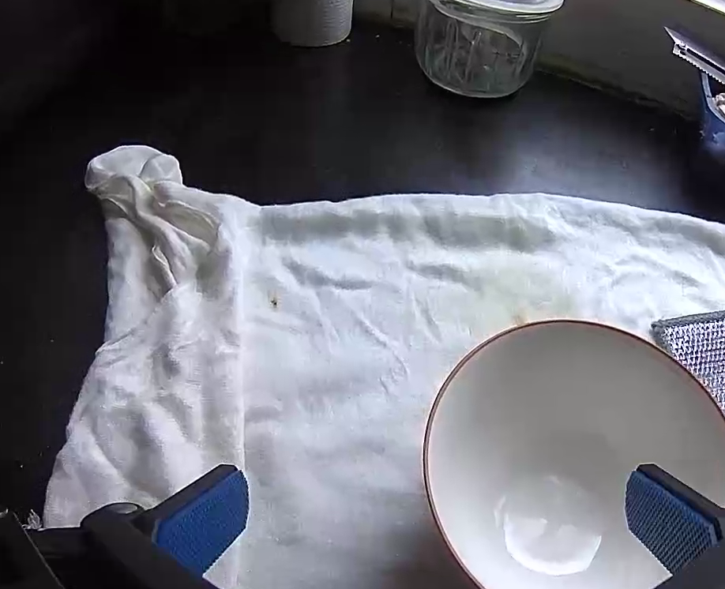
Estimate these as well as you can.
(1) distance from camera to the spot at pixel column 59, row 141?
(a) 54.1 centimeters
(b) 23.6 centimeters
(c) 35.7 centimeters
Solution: c
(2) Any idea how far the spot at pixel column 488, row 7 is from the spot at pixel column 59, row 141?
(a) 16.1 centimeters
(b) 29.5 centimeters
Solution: b
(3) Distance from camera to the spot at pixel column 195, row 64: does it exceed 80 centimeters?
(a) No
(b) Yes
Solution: a
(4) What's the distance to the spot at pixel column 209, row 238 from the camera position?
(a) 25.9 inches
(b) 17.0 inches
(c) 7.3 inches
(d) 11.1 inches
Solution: d
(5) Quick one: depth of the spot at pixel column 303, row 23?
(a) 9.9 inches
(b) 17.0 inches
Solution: b
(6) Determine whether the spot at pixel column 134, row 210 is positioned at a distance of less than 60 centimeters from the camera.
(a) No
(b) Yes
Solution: b
